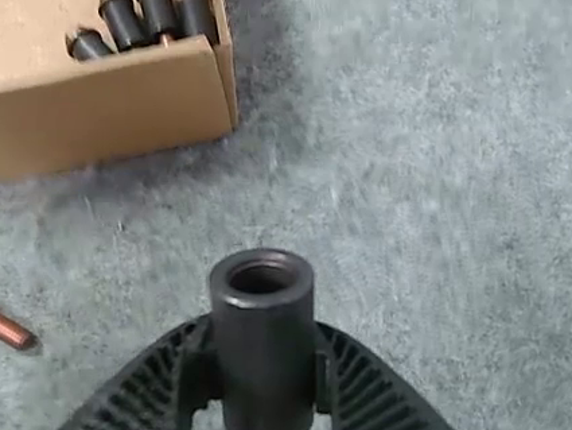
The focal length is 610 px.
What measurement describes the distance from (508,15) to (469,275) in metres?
0.146

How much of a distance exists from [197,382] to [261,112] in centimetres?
20.9

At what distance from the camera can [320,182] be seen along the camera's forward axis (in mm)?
290

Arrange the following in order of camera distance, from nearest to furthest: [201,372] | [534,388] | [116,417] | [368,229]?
[116,417] → [201,372] → [534,388] → [368,229]

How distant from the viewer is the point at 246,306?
111 millimetres

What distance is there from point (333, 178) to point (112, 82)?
10.6 centimetres

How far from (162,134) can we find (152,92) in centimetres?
3.1

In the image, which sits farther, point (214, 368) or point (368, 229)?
point (368, 229)

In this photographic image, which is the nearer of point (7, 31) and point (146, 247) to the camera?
point (146, 247)

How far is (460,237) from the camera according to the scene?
27.1 cm

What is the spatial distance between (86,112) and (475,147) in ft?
0.585

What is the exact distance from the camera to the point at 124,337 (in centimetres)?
26.8

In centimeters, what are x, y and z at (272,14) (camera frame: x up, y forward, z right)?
(10.9, 33.7, -0.7)

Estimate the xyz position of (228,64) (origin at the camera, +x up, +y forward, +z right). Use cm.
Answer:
(6.5, 26.9, -2.5)

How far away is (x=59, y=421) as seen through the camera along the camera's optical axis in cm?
25.7

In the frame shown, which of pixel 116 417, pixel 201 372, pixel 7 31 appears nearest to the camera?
pixel 116 417

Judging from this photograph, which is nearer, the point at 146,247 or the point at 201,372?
the point at 201,372

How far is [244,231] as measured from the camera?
283mm

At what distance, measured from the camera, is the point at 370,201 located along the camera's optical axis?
0.283 m

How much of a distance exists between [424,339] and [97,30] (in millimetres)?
243

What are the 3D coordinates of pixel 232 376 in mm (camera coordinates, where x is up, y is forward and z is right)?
(-32, 120, -11)

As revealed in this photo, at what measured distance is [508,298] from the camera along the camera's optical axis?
25.7 cm

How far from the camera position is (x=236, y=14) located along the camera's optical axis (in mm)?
340
